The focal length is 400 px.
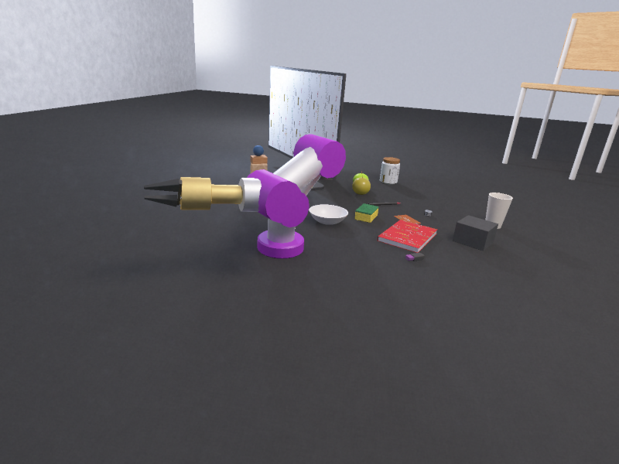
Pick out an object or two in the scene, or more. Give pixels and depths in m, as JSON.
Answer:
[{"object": "cup", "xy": [497, 207], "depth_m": 1.343}, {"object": "sponge", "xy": [366, 213], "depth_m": 1.338}, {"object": "box", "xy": [475, 232], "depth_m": 1.195}, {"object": "jar", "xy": [390, 170], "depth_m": 1.777}]

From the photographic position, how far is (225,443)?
543 mm

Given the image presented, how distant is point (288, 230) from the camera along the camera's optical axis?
1057 millimetres

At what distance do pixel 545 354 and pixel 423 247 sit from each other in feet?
1.570

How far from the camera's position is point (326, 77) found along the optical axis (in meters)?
1.410

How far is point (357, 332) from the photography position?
0.789m

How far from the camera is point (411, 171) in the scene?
6.793 ft

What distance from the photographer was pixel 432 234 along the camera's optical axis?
1246 mm

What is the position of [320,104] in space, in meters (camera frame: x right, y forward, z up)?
(0.041, 1.464, 0.465)

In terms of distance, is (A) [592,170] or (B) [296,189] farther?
(A) [592,170]

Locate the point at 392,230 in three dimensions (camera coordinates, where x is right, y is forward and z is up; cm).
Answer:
(26.0, 125.3, 0.4)

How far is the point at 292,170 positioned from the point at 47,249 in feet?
2.148

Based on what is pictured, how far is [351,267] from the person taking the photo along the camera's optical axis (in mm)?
1038

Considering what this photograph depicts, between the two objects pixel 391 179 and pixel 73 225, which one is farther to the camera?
pixel 391 179

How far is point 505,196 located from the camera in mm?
1381

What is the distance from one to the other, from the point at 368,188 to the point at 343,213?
1.026 ft

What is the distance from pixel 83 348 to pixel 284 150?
1246 millimetres
